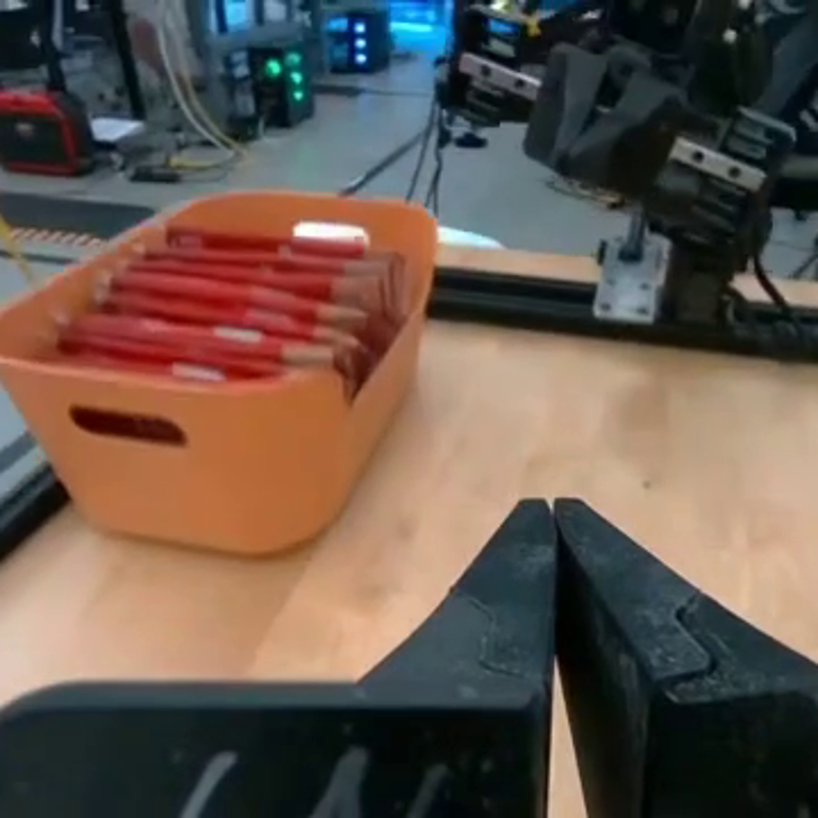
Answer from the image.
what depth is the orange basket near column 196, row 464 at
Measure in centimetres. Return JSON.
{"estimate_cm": 34.7}

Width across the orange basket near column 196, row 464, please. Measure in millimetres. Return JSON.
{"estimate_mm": 270}

